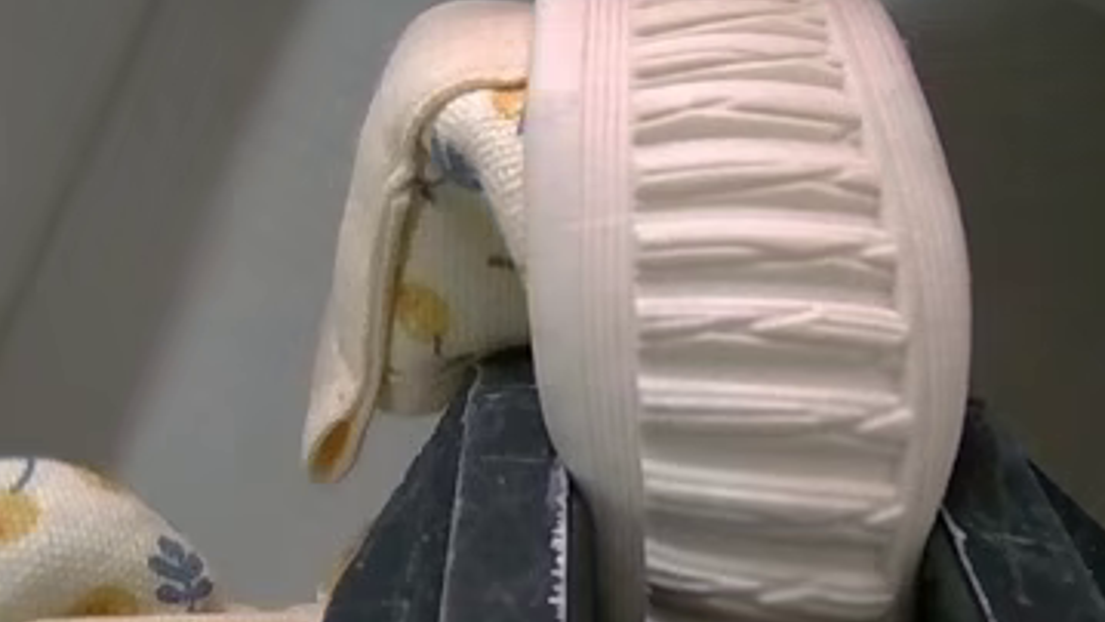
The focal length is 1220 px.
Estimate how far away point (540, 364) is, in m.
0.07
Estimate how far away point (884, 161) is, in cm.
7.0
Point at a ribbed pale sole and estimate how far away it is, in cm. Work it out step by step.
Location: (746, 281)
Edges: (548, 422), (964, 376)
Size in the image = √((964 - 548)² + (422 - 376)²) = 419 px
True size ≈ 2.3 cm
Distance = focal length · true size / size in the image = 1220 · 2.3 / 419 = 6.7 cm
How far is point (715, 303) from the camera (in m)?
0.07
